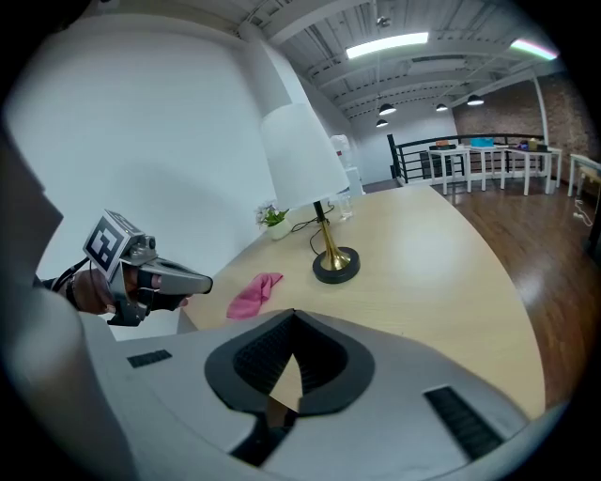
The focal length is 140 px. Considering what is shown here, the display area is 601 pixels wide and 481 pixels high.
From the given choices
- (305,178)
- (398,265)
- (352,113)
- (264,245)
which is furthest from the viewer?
(352,113)

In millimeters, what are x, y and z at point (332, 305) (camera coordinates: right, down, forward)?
(79, 145, 280)

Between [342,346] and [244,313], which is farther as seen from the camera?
[244,313]

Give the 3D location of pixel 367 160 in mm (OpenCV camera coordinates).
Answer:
(2717, -2953, 4629)

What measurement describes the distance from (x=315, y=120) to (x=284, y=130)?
0.061 metres

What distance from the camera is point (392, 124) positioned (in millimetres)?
3689

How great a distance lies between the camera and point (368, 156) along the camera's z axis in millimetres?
4554

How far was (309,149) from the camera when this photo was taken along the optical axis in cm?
21.0

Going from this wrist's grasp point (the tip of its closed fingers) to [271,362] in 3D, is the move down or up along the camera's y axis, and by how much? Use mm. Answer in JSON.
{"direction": "down", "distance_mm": 25}

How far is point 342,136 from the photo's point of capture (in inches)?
61.22

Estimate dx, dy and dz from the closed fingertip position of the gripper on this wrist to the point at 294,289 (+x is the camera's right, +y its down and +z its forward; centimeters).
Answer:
(0.3, 8.7, 26.2)

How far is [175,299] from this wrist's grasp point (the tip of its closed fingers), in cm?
18.2

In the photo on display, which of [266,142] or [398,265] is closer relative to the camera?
[266,142]

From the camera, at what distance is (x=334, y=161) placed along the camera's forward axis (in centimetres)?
22.7

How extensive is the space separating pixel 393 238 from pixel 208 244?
793mm

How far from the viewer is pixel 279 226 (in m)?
0.722

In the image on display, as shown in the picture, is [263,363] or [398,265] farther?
[398,265]

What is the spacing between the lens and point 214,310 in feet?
1.312

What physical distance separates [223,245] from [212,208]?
0.691 ft

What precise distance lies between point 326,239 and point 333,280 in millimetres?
103

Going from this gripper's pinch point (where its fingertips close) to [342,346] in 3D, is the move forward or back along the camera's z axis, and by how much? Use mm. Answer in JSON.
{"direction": "back", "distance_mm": 50}

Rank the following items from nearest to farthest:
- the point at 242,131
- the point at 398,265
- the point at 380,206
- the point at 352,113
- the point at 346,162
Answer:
1. the point at 398,265
2. the point at 380,206
3. the point at 242,131
4. the point at 346,162
5. the point at 352,113

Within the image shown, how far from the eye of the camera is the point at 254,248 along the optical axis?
760 millimetres

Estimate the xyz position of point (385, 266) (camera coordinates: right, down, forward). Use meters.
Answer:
(0.220, 0.070, 0.310)

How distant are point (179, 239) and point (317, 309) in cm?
65.2

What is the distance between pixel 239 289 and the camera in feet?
1.514

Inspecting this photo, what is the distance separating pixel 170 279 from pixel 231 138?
3.269ft
